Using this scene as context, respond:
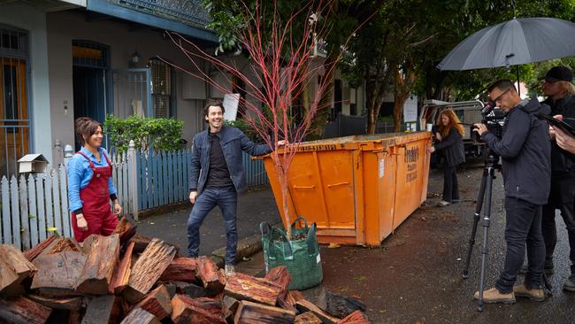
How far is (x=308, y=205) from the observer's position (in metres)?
6.52

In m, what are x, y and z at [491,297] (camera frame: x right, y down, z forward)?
(1.84, 1.22, 4.52)

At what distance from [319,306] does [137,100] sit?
870 cm

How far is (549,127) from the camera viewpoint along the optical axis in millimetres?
4488

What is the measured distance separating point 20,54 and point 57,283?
23.9ft

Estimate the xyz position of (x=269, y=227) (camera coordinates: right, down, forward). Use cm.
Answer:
(-18, 66, 511)

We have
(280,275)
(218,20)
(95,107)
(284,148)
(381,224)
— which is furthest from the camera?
(95,107)

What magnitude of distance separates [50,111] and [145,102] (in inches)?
86.5

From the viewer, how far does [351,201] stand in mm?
6266

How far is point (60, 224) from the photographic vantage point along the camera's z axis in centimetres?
618

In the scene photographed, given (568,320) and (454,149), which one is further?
(454,149)

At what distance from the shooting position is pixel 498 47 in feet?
15.1

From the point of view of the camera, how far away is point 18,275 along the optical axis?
9.70ft

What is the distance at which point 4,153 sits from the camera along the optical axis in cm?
884

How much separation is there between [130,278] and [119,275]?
0.22 feet

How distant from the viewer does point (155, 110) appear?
12.2 m

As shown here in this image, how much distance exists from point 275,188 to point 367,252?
1.43 meters

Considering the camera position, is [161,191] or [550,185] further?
[161,191]

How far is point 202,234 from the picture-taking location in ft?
23.8

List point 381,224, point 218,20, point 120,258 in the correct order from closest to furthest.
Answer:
point 120,258 < point 381,224 < point 218,20

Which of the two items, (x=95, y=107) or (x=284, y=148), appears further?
(x=95, y=107)

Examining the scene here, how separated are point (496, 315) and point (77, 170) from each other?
386cm

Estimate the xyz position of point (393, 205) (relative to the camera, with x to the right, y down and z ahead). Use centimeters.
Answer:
(148, 61, 702)
